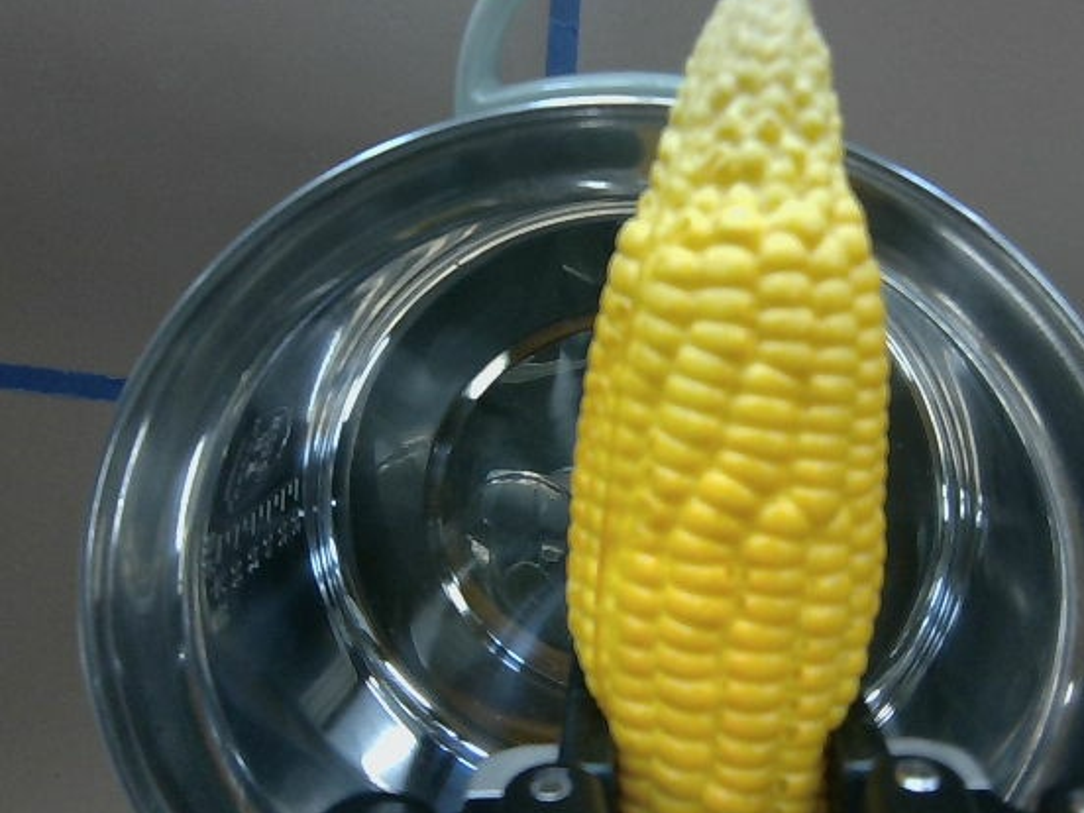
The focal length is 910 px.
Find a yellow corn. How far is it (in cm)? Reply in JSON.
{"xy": [731, 478], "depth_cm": 11.5}
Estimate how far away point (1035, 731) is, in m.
0.215
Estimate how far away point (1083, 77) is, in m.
0.296
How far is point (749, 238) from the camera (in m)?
0.109
